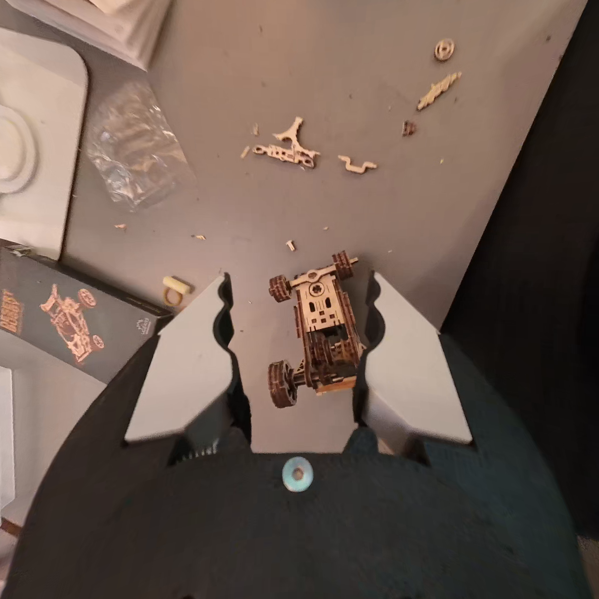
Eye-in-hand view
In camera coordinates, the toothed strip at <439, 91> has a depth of eight inches.
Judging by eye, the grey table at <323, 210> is nine inches from the camera.
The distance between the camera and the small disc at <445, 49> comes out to seven inches.
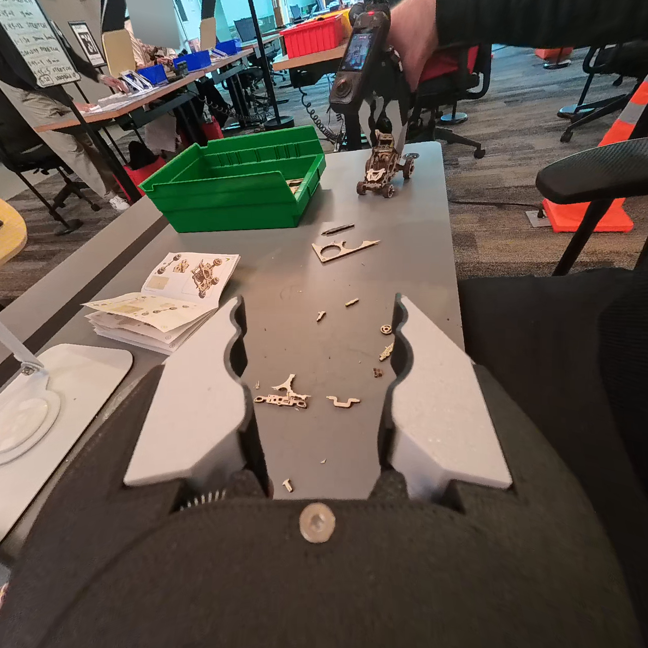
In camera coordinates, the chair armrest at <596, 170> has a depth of twelve inches.
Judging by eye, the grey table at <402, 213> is nineteen inches from the camera.
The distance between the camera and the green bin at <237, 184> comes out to eighteen inches.
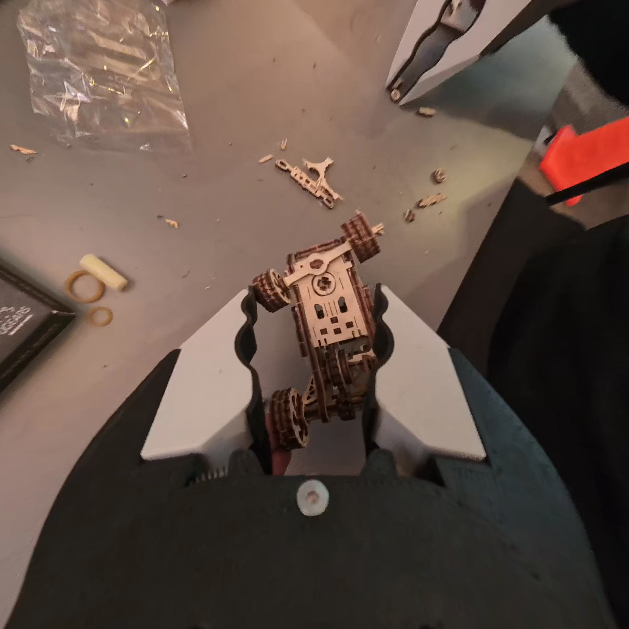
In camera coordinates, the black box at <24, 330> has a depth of six inches.
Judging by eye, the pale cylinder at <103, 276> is seven inches from the camera.
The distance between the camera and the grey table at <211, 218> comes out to eight inches.
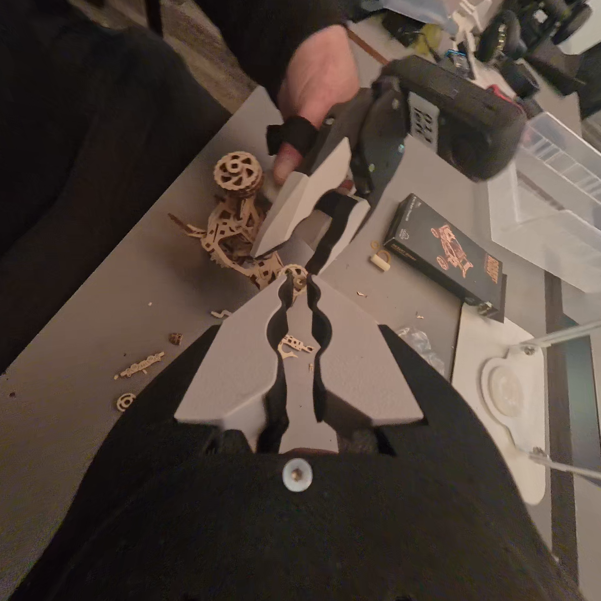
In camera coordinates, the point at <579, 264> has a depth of seventeen inches.
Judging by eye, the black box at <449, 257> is thirteen inches from the camera.
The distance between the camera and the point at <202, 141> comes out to eleven inches.
